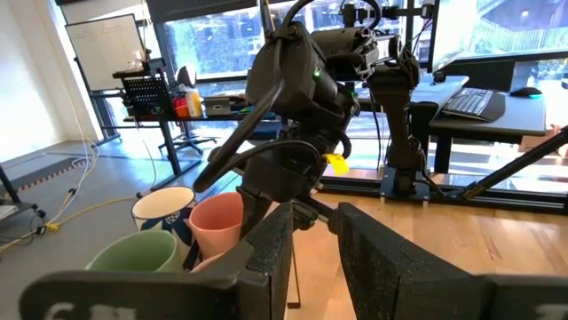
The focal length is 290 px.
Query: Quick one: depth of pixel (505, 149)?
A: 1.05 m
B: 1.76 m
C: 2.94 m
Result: C
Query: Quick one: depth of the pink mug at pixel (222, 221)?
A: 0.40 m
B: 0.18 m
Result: A
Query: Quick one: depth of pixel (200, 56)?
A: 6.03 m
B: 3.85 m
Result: B
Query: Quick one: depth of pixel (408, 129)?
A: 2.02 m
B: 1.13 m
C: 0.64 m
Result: C
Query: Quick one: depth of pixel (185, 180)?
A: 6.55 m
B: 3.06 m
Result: B
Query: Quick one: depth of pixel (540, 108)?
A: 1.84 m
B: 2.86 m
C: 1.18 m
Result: C
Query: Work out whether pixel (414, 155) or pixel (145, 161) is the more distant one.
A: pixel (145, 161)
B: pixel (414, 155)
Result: A
